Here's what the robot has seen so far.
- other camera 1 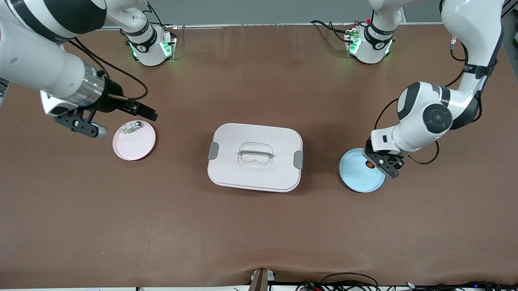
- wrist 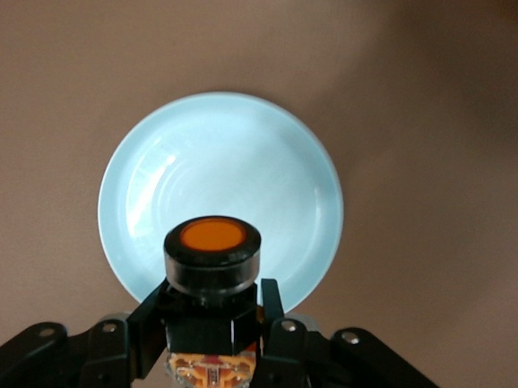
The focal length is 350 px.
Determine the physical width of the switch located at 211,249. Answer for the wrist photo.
33mm

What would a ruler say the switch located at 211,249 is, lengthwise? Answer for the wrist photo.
53mm

